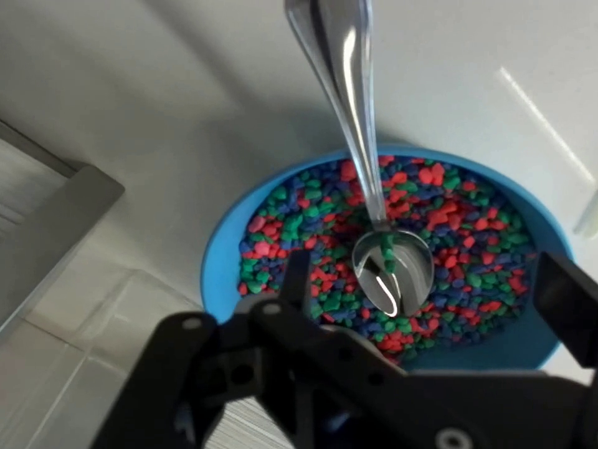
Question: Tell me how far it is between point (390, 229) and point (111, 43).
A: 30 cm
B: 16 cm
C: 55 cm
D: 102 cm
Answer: B

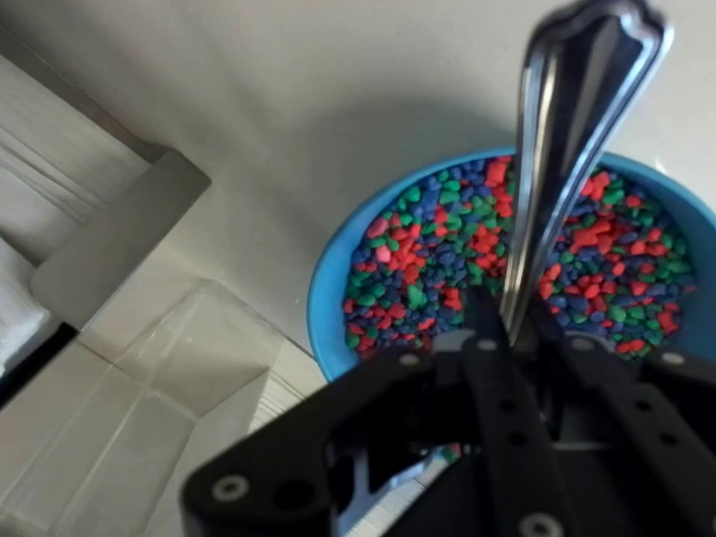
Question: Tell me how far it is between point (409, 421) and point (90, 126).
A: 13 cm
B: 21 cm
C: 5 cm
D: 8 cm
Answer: B

